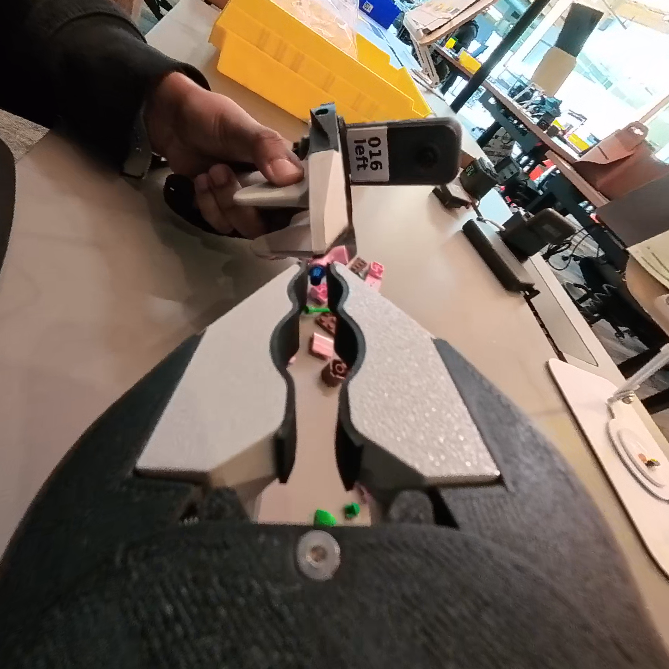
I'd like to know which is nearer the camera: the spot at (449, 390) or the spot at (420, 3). The spot at (449, 390)
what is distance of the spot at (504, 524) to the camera 2.4 inches
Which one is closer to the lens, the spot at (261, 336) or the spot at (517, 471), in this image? The spot at (517, 471)
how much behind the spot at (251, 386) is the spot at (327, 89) 14.9 inches
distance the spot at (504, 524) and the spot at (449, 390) 1.1 inches
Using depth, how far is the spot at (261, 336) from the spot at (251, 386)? 0.7 inches
